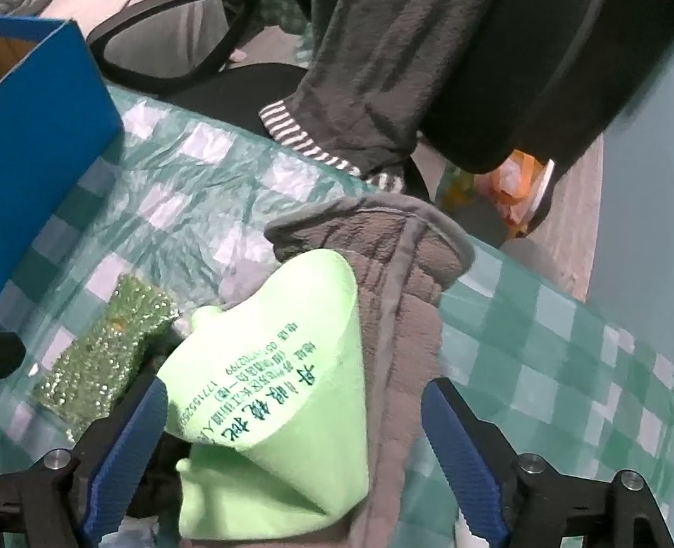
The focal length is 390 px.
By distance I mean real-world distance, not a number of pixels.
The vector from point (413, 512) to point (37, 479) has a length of 7.8 inches.
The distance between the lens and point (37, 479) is 2.1 inches.
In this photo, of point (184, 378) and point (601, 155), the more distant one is point (601, 155).
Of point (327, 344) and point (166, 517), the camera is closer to point (327, 344).
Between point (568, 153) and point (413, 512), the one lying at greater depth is point (568, 153).
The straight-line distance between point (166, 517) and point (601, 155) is 39.8 inches.
